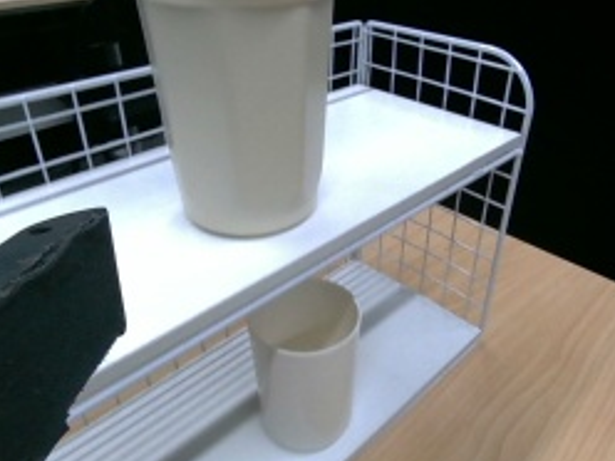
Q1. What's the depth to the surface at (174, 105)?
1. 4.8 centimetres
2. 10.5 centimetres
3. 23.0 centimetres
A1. 3

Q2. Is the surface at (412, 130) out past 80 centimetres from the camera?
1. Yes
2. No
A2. 2

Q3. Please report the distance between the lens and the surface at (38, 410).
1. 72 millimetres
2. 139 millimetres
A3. 1

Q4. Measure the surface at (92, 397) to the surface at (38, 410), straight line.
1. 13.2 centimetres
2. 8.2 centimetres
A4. 1

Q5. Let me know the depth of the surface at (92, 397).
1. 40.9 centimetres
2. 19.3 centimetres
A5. 2

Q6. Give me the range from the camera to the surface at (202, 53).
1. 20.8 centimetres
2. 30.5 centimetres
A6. 1

